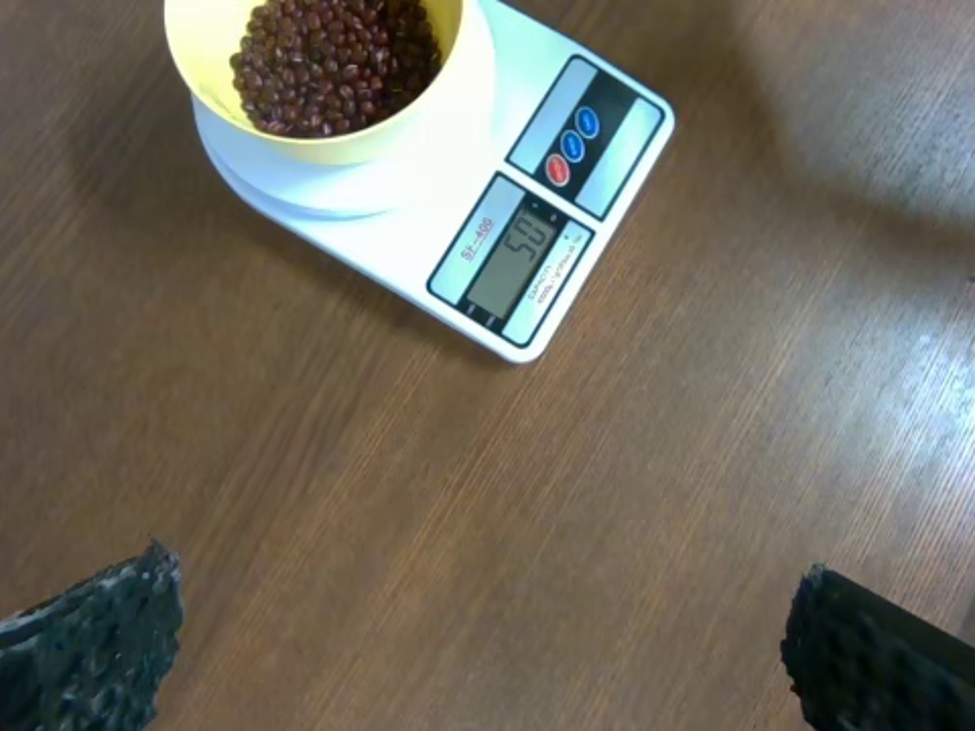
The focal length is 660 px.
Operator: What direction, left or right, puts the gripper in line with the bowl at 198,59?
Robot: Left.
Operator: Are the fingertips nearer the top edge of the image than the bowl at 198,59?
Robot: No.
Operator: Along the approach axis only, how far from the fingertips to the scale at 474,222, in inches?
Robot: 9.4 in.
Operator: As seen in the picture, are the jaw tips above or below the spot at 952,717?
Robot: Above.
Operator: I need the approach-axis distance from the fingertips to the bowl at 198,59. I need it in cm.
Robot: 22.7 cm.
